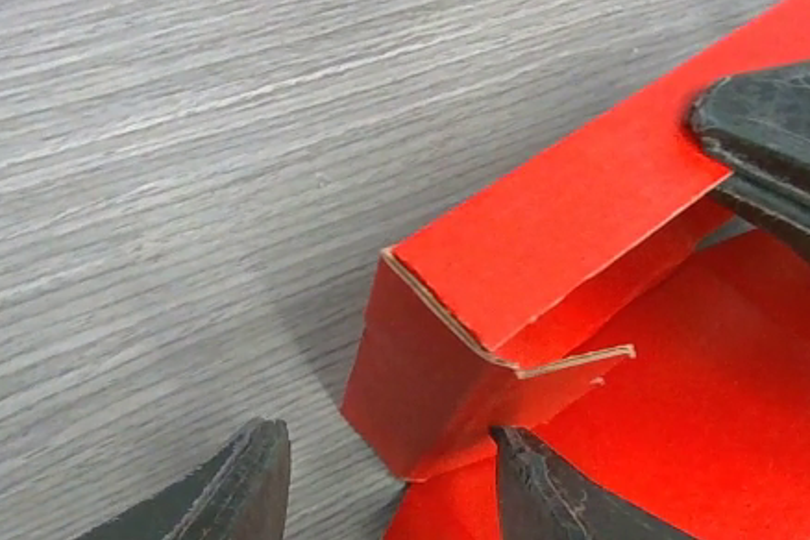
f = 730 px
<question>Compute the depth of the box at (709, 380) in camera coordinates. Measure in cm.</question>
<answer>19.8 cm</answer>
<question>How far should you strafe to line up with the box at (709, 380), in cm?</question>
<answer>right by 8.6 cm</answer>
